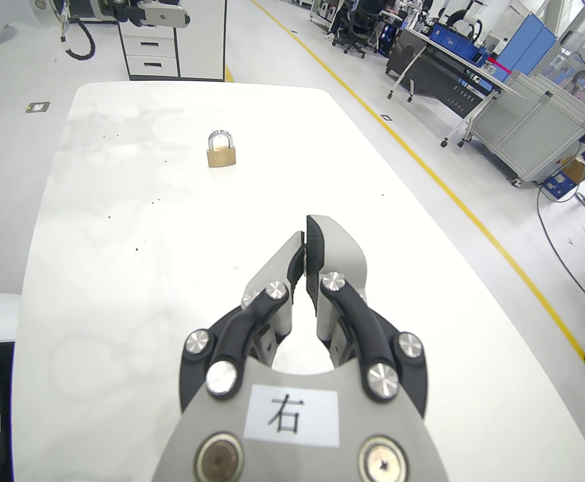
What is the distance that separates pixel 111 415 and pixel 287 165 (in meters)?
0.388

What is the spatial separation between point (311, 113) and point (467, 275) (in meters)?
0.460

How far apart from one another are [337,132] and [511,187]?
8.817ft

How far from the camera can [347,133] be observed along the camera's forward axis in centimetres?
49.9

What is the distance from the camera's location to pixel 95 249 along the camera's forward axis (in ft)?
0.819

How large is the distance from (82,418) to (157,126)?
1.417ft

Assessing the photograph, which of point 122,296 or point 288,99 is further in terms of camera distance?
point 288,99

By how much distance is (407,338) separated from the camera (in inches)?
2.68

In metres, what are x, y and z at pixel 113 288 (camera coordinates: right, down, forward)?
(-0.189, 0.065, 0.229)

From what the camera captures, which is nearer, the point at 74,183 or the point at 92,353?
the point at 92,353

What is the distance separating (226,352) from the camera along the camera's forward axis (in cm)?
6.2

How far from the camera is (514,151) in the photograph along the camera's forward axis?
206.3 centimetres

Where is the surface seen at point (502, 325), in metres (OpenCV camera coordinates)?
(0.307, 0.139, 0.289)

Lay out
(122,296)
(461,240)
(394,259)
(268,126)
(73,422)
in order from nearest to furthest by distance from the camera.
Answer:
(73,422) → (122,296) → (394,259) → (268,126) → (461,240)

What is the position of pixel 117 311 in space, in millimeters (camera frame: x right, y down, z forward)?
(-176, 86, 217)

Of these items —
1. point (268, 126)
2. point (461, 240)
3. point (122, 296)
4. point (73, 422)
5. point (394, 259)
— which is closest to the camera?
point (73, 422)

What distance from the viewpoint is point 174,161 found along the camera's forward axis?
0.355 meters

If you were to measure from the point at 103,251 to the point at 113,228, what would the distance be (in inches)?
1.33

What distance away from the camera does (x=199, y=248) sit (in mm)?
273

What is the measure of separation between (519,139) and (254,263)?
3076mm

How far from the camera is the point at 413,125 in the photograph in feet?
7.852

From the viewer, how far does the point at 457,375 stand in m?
0.239

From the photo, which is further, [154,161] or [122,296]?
[154,161]
